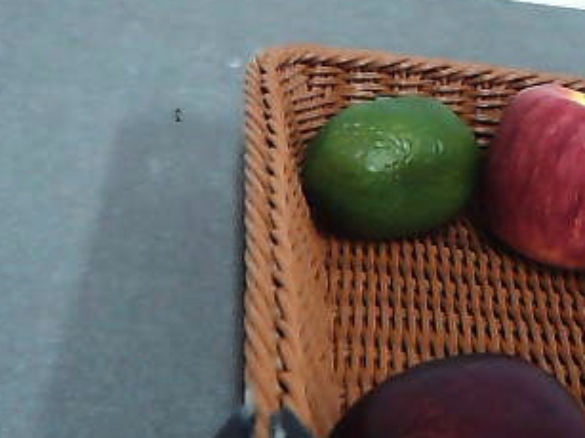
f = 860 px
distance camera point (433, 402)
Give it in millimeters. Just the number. 205
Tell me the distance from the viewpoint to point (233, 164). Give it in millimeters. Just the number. 433
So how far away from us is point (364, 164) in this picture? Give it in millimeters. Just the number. 335
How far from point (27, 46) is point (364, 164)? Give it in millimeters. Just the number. 278
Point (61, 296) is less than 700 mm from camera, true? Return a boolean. True
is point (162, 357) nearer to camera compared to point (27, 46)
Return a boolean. True
